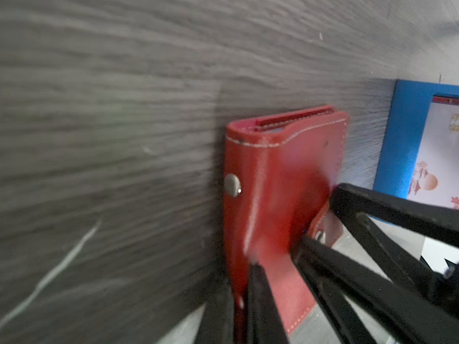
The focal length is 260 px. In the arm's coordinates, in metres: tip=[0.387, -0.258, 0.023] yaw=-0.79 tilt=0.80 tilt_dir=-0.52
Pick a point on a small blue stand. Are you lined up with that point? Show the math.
Small blue stand: pixel (396, 136)
Going straight down, the gripper lands at: (222, 278)
Error right in the image ≈ 0.166 m
Error up in the image ≈ 0.021 m
Image right, in the arm's axes = (cos(yaw), sin(yaw)) = (cos(-0.79), sin(-0.79)) = (0.704, -0.710)
Image up, in the arm's axes = (-sin(yaw), cos(yaw)) = (0.710, 0.704)
Move = error right × image right + error up × image up = 0.166 × (0.704, -0.710) + 0.021 × (0.710, 0.704) = (0.132, -0.103) m
New position = tip + move = (0.387, -0.258) + (0.132, -0.103) = (0.519, -0.361) m
Length of the move = √(0.132² + (-0.103)²) = 0.167 m
Lined up (within 0.02 m)? 0.167 ≥ 0.02, so no
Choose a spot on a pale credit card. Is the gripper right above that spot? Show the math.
Pale credit card: pixel (454, 157)
Going straight down, the gripper lands at: (222, 278)
Error right in the image ≈ 0.187 m
Error up in the image ≈ 0.009 m
Image right, in the arm's axes = (cos(yaw), sin(yaw)) = (cos(-0.79), sin(-0.79)) = (0.704, -0.710)
Image up, in the arm's axes = (-sin(yaw), cos(yaw)) = (0.710, 0.704)
Move = error right × image right + error up × image up = 0.187 × (0.704, -0.710) + 0.009 × (0.710, 0.704) = (0.138, -0.126) m
New position = tip + move = (0.387, -0.258) + (0.138, -0.126) = (0.525, -0.384) m
Length of the move = √(0.138² + (-0.126)²) = 0.187 m
Lined up (within 0.02 m)? 0.187 ≥ 0.02, so no
